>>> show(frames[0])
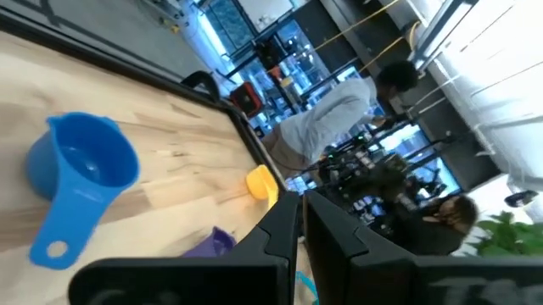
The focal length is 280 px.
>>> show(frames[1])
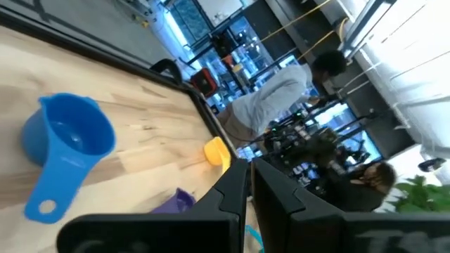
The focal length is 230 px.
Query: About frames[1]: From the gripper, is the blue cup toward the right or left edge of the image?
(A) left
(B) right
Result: A
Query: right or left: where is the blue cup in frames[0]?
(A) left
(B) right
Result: A
